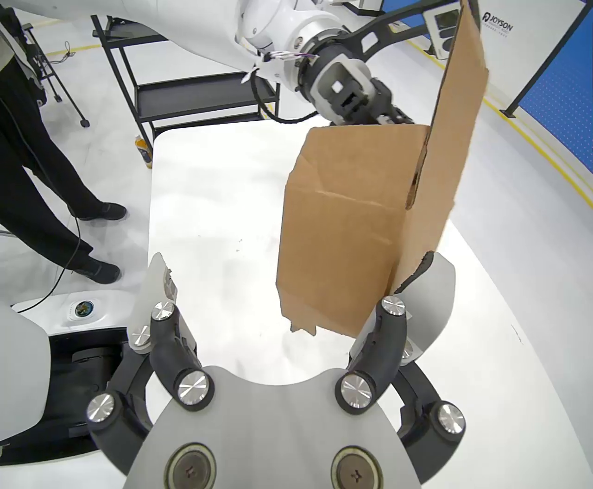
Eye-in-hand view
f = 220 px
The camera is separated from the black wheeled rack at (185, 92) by 3.8 feet.
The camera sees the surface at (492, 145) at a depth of 5.5 feet.
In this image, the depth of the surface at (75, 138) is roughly 4.8 feet.
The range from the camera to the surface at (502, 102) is 6.5 feet.
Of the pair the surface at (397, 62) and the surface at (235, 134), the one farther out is the surface at (397, 62).
